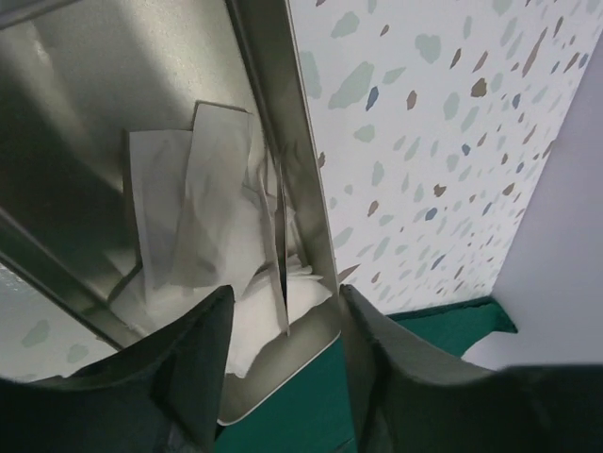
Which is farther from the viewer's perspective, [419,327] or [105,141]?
[419,327]

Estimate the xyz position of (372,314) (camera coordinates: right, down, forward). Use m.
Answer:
(0.019, 0.025, 0.110)

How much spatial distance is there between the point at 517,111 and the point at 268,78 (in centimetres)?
24.2

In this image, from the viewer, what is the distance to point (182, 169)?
0.13 m

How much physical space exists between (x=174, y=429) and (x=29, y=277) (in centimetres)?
7.6

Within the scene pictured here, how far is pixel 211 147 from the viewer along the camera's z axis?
0.428 ft

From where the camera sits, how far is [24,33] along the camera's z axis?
84mm

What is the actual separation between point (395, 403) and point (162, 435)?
45 millimetres

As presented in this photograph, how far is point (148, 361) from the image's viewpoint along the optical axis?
0.08 m

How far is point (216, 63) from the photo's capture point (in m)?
0.12

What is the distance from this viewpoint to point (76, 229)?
0.12 meters

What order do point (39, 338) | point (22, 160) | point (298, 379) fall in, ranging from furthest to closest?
point (298, 379) > point (39, 338) > point (22, 160)

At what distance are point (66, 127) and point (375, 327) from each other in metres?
0.10

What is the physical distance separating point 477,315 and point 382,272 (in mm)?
378

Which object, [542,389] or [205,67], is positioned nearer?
[542,389]

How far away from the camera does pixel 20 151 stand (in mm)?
96

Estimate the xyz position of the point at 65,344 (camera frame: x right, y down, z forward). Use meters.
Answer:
(-0.092, 0.044, 0.138)

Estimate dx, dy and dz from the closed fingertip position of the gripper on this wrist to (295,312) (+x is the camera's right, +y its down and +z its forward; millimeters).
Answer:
(1, 26, 74)

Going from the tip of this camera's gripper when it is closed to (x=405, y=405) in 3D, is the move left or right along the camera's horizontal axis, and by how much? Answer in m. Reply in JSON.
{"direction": "right", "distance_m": 0.024}

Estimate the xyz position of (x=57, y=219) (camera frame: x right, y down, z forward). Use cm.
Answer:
(-7.6, -0.3, 11.1)

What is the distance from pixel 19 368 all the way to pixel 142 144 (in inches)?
3.74

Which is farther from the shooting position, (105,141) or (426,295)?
(426,295)

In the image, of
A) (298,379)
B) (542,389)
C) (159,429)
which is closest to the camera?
(542,389)

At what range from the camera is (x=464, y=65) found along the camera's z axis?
0.20 meters

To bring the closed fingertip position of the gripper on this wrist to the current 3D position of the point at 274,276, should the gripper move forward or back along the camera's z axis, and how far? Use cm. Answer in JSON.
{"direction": "forward", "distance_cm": 4.3}

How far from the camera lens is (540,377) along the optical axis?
33 millimetres

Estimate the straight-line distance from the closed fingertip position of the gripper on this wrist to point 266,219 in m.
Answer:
0.04
